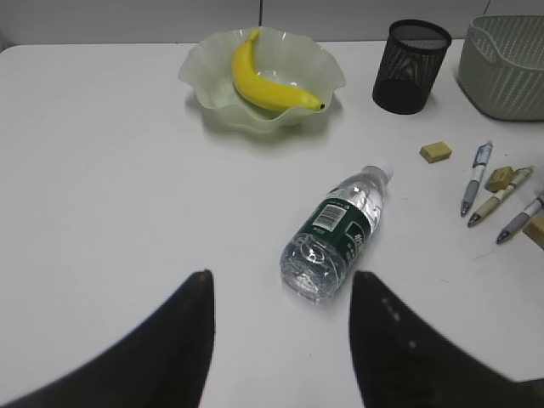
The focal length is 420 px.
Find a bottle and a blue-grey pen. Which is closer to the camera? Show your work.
Bottle: at (318, 258), depth ≈ 35.6 cm
Blue-grey pen: at (482, 156), depth ≈ 52.8 cm
Compare the depths: 35.6 < 52.8
Closer to the camera: bottle
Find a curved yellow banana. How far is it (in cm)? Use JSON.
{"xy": [269, 95], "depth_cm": 53.2}
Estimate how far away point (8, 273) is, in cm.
38.1
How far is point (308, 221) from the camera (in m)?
0.39
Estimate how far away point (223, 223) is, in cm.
43.6
